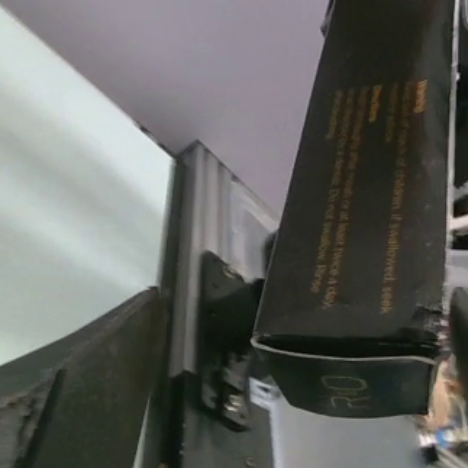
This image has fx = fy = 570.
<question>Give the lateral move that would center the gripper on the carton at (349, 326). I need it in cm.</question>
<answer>Right 1 centimeter.</answer>
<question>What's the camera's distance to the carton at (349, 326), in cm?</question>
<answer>12 centimeters.</answer>
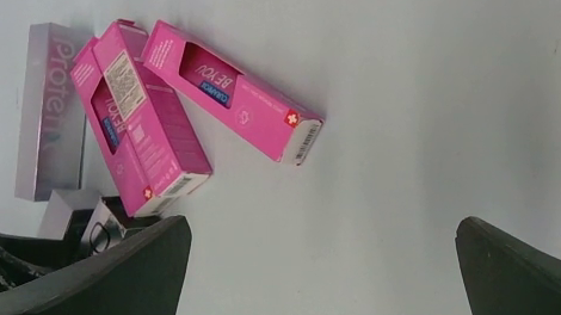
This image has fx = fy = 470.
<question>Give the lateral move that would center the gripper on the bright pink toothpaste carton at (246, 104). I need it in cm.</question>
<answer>Left 5 centimeters.</answer>
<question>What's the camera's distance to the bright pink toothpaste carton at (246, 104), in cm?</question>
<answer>33 centimeters.</answer>
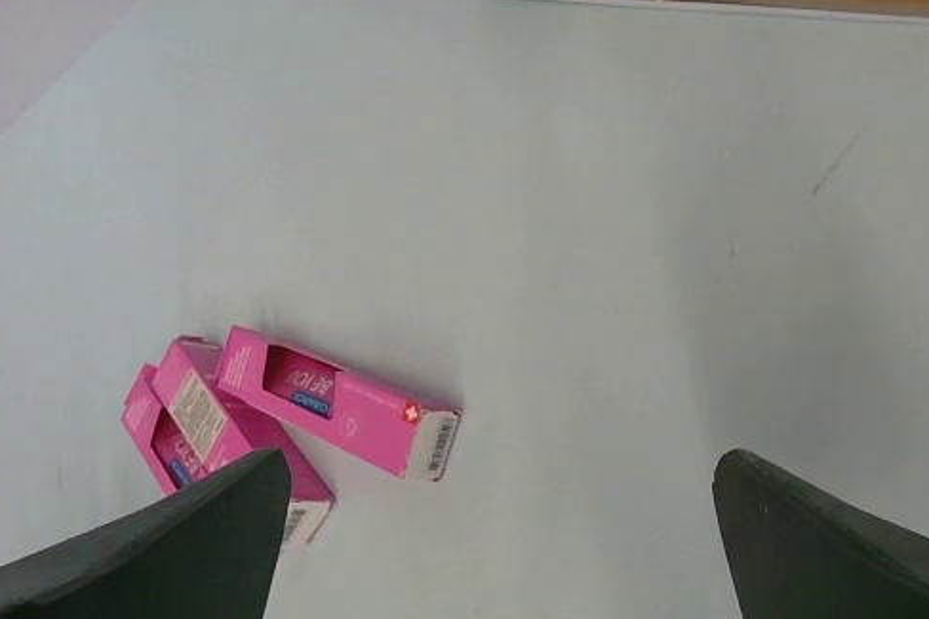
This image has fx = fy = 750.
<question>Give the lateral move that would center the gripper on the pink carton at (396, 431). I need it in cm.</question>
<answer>Left 5 centimeters.</answer>
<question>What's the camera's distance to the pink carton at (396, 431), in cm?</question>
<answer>36 centimeters.</answer>
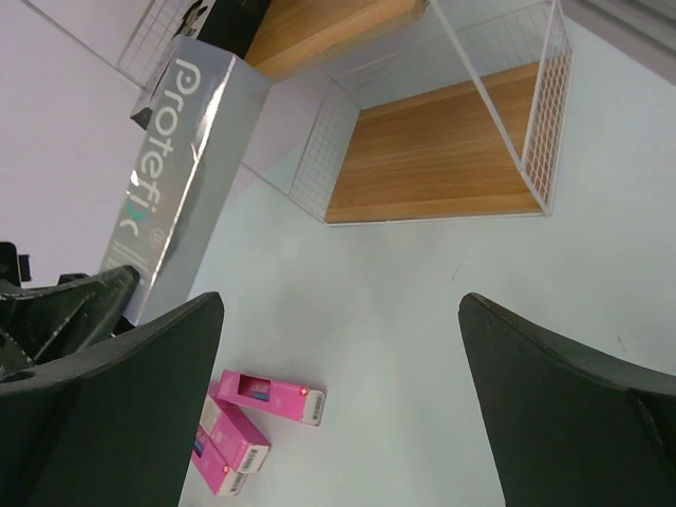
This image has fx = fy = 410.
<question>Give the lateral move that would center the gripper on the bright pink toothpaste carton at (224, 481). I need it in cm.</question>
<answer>Left 13 centimeters.</answer>
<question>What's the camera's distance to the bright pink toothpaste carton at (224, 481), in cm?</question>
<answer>47 centimeters.</answer>
